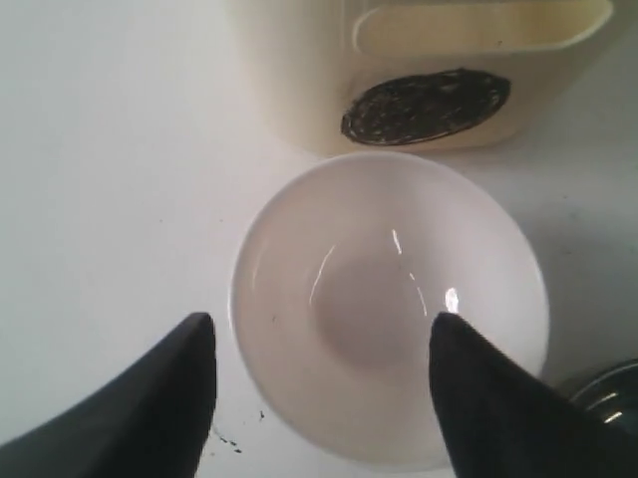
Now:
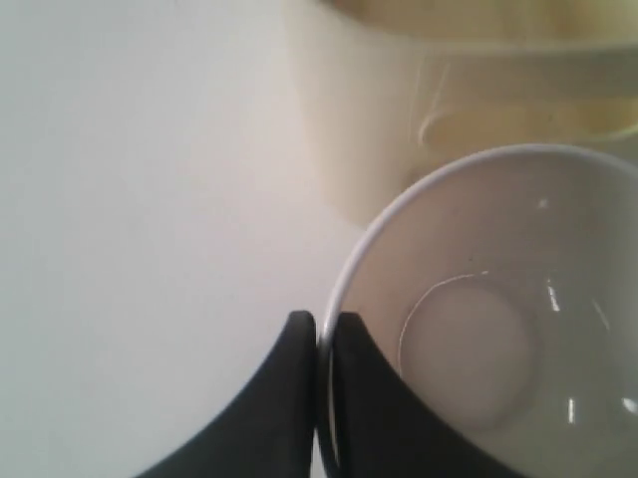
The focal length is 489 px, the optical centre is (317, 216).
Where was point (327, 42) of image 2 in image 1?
out of view
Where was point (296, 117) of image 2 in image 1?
[234, 30]
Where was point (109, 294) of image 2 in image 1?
[27, 222]
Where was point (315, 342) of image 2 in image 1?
on the gripper
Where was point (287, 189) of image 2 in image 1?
[224, 110]
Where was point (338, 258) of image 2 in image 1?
[279, 183]
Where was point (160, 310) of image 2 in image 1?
[86, 238]
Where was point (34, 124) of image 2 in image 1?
out of view
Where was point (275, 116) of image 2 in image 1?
[210, 28]
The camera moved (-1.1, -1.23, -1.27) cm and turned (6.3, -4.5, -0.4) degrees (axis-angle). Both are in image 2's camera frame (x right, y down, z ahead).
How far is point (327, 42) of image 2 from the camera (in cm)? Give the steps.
In image 1: out of view, so can't triangulate
Depth ≈ 31.8 cm
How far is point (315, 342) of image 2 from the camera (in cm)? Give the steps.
In image 1: it moves with the camera, so can't triangulate
Depth ≈ 10.1 cm
